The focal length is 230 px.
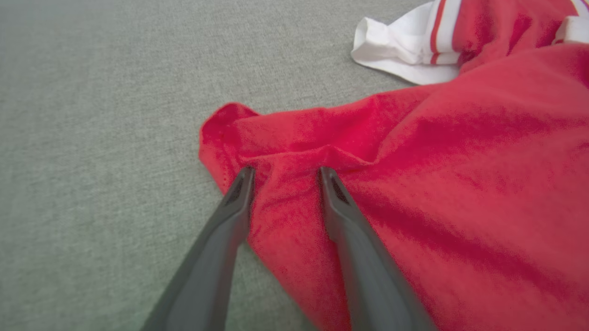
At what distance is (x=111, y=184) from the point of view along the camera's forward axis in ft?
0.325

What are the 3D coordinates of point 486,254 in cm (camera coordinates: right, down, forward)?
(7.5, 3.5, 8.7)

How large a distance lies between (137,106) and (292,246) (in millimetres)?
107

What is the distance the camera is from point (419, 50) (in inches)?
5.30

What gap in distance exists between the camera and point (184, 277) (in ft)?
0.197

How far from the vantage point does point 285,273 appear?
0.090 m

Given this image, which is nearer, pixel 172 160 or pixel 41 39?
pixel 172 160

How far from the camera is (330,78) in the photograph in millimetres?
135

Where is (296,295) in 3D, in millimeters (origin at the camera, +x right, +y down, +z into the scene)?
(1, 50, 88)

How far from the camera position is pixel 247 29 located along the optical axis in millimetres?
152

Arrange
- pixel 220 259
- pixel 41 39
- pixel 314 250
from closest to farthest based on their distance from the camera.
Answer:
pixel 220 259
pixel 314 250
pixel 41 39

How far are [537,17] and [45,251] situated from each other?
278 millimetres

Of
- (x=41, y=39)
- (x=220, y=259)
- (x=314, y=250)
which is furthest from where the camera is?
(x=41, y=39)

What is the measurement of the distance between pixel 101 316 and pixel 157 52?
5.46 inches

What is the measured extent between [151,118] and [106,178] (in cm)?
3.5

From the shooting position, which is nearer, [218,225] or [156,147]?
[218,225]

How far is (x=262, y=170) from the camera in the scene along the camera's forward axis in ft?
0.343

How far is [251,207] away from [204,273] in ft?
0.115

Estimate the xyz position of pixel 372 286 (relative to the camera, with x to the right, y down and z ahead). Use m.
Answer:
(0.021, 0.033, 0.062)

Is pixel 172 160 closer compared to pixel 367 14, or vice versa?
pixel 172 160

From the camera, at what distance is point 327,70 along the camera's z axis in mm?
138

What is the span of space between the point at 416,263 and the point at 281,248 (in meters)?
0.053

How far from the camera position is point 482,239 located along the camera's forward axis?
8.8 centimetres
